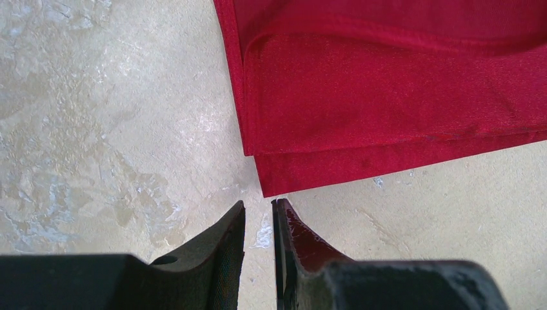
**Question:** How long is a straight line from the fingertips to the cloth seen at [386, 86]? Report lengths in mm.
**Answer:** I'd put it at 95 mm.

